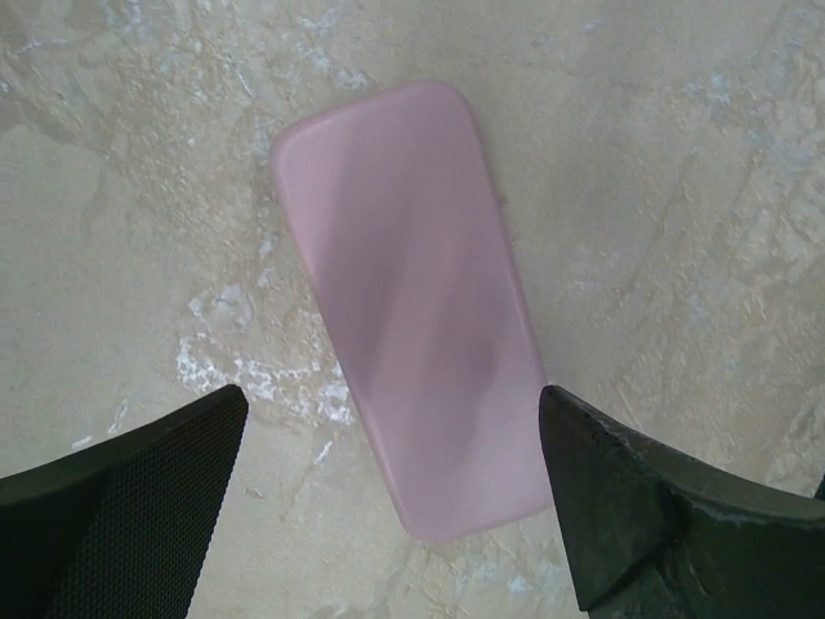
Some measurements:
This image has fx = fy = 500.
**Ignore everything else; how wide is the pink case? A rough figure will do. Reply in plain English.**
About 0.07 m across.

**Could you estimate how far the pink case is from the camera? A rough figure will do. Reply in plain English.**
0.16 m.

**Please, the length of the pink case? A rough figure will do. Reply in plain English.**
Around 0.16 m, longest side.

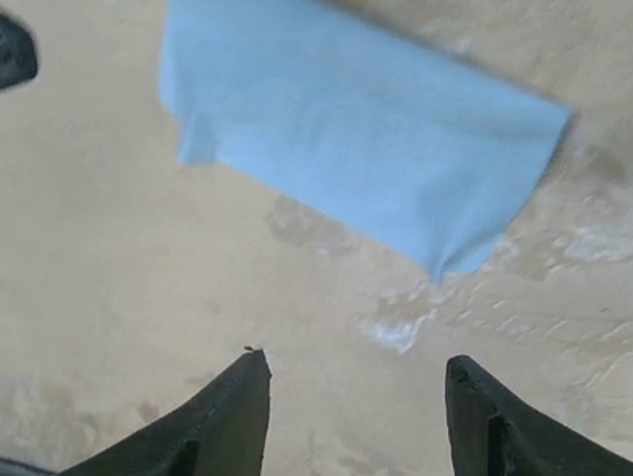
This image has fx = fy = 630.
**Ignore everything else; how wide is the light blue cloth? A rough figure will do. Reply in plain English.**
About 0.07 m across.

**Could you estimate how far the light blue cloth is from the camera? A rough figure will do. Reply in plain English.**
0.20 m.

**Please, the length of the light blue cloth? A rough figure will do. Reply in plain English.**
Around 0.14 m, longest side.

